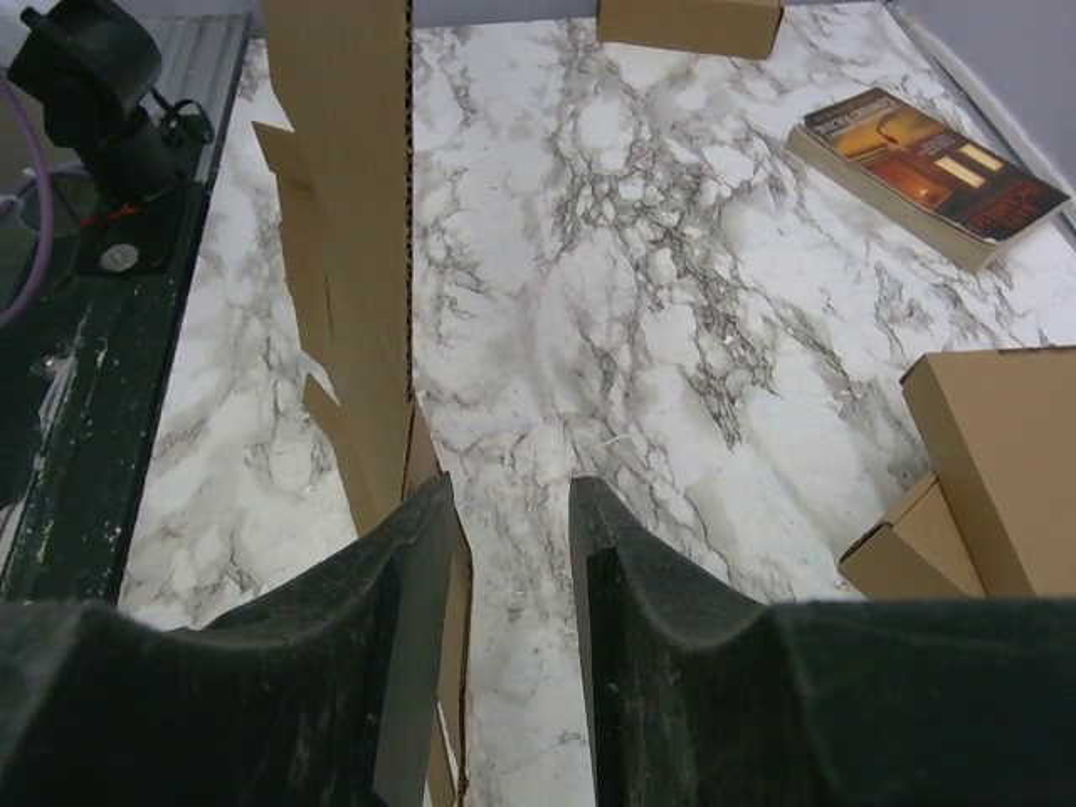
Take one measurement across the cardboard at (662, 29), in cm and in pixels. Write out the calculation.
True size ≈ 18.1 cm
Endpoints: (597, 29), (777, 29)
Size in the image = 777 - 597 = 180 px
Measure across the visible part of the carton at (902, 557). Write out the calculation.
True size ≈ 6.6 cm
Endpoints: (850, 580), (959, 532)
Size in the image = sqrt((959 - 850)^2 + (580 - 532)^2) = 119 px
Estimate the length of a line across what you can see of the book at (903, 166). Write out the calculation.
True size ≈ 20.0 cm
Endpoints: (812, 113), (1021, 235)
Size in the image = sqrt((1021 - 812)^2 + (235 - 113)^2) = 242 px
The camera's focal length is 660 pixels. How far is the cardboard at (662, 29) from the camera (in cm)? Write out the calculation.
Distance from the camera = focal length * true size / size in the image = 660 * 18.1 / 180 = 66.4 cm
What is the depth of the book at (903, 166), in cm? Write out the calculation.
Distance from the camera = focal length * true size / size in the image = 660 * 20.0 / 242 = 54.5 cm
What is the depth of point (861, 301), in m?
0.50
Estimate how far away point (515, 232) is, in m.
0.54
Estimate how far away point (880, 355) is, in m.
0.47
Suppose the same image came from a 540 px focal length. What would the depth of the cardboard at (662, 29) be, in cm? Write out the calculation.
Distance from the camera = focal length * true size / size in the image = 540 * 18.1 / 180 = 54.3 cm
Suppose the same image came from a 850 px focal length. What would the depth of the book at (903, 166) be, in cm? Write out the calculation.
Distance from the camera = focal length * true size / size in the image = 850 * 20.0 / 242 = 70.2 cm
